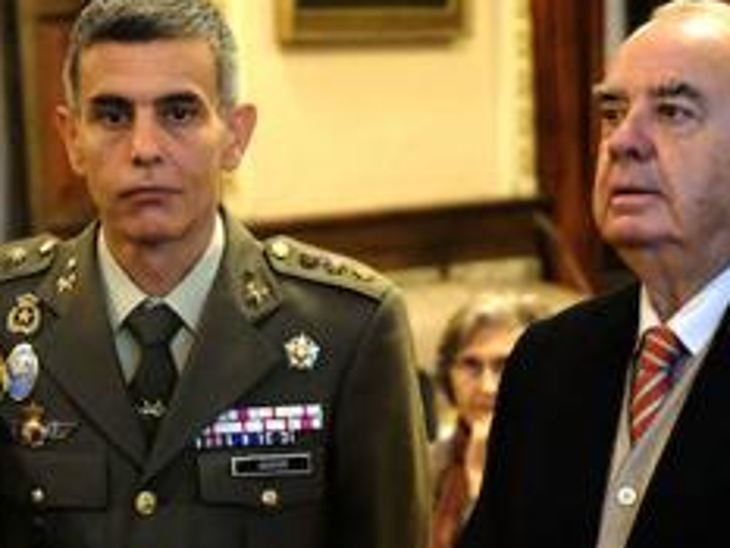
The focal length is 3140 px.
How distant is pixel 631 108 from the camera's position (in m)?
3.81

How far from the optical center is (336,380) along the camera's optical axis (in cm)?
413

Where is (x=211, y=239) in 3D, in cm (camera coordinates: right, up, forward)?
(-20, 5, 413)

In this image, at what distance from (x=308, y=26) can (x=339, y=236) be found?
79 cm

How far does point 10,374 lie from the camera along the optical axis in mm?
4118

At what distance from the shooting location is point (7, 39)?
33.3 feet

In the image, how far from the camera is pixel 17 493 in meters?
4.06

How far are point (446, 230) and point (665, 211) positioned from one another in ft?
28.6

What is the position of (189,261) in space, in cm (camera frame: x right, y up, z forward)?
(-23, 2, 411)

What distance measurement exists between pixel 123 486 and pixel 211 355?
0.20 m

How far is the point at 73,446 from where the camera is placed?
404 centimetres

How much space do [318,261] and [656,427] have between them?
61cm

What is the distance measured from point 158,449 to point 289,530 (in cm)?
20

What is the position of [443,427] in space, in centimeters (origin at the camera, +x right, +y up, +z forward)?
(23, -45, 922)

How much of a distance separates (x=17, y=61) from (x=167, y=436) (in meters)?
6.24

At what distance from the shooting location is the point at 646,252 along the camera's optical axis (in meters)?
3.83

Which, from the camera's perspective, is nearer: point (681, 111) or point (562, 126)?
point (681, 111)

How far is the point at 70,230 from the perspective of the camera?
979cm

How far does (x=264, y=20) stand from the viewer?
11.3 m

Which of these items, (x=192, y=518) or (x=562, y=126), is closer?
(x=192, y=518)
